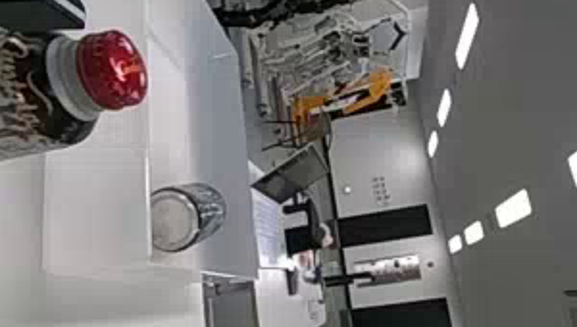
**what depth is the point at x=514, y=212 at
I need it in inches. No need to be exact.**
~175 in

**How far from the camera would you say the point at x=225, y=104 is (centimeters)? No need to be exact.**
~61 cm

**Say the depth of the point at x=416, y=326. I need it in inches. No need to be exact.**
~265 in

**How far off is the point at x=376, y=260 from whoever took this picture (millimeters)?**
~6921 mm

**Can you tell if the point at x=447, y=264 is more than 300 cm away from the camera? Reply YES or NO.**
YES

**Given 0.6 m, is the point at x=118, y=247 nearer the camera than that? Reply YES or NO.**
YES

